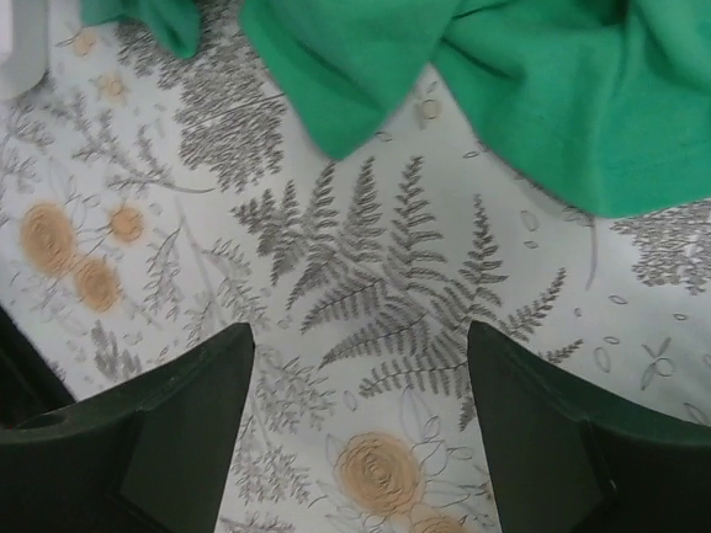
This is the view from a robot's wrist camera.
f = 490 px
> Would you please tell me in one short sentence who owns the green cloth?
I can't tell from the photo who owns the green cloth.
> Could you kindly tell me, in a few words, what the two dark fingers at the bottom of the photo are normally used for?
Gripping and holding objects
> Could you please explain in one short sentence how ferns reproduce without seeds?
Ferns reproduce by releasing spores.
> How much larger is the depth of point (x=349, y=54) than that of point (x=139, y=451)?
94 mm
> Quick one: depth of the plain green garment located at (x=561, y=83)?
159 mm
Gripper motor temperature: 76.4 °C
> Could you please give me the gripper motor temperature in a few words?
76.4 °C
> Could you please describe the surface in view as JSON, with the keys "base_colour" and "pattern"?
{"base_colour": "white", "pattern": "ferns, leaves and flowers"}
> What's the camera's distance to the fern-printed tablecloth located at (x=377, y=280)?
207 mm
